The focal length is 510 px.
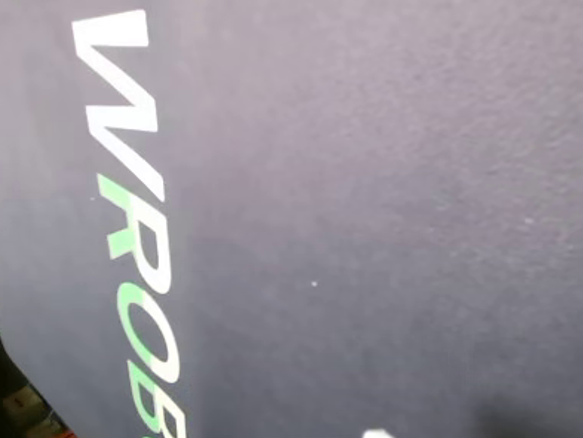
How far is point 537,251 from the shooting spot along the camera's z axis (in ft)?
0.25

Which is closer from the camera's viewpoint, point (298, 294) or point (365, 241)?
point (365, 241)

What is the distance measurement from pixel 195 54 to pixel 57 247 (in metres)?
0.14

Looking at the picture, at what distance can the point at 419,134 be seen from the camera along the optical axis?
8.3cm

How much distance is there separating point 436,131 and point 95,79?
0.11m

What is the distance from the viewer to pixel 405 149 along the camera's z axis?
0.282 ft

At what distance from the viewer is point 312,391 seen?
5.18 inches

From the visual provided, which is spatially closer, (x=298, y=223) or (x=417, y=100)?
(x=417, y=100)

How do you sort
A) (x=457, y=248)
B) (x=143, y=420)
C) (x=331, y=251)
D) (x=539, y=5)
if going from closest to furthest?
(x=539, y=5) → (x=457, y=248) → (x=331, y=251) → (x=143, y=420)

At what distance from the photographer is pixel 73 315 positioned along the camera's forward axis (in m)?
0.24

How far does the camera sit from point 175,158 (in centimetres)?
13.7

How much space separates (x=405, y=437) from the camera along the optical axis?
4.45 inches

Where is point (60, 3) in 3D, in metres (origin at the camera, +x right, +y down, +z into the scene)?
(-0.065, -0.061, 0.151)

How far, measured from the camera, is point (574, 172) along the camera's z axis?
0.07 metres

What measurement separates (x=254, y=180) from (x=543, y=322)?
66mm

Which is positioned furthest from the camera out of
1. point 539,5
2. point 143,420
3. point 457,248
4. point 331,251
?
point 143,420

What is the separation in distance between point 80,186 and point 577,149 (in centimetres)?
16.3

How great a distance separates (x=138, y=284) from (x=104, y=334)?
0.06m

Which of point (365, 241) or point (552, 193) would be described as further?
point (365, 241)

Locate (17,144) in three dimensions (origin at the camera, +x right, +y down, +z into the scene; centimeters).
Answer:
(-10.9, -3.0, 21.5)

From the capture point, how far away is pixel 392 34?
0.08 metres

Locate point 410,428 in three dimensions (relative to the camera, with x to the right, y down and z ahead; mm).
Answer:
(26, 45, 111)

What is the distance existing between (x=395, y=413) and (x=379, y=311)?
2.5 cm
